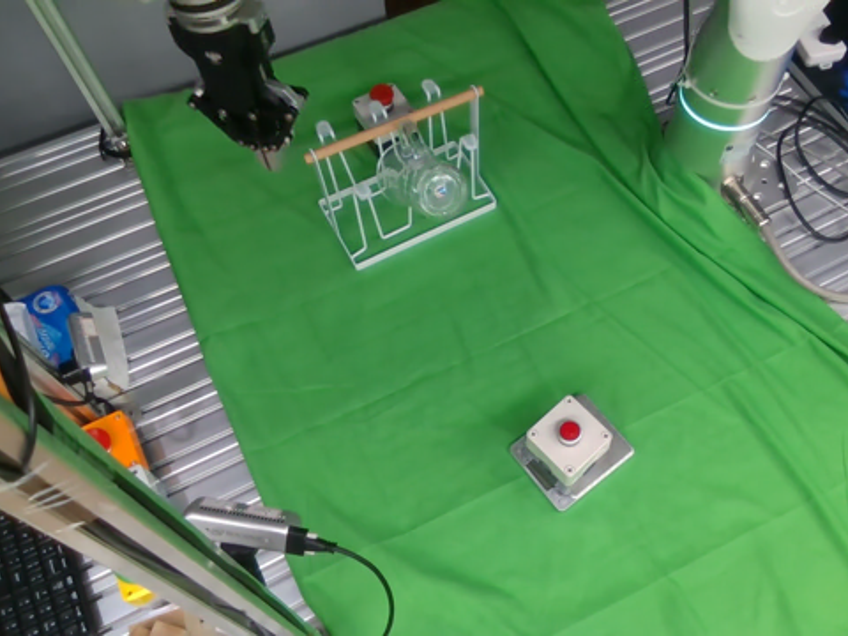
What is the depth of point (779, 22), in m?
0.915
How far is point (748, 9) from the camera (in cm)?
89.5
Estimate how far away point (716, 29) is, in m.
0.968
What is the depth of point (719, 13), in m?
0.950
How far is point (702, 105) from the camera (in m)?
1.058
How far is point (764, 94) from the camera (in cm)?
103.0
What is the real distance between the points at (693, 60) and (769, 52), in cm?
10.6
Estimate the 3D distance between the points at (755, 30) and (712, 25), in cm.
6.7
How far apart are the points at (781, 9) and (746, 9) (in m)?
0.040
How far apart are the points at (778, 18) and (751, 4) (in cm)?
4.2
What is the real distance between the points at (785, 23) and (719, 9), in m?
0.077
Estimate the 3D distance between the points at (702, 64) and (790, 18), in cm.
13.0
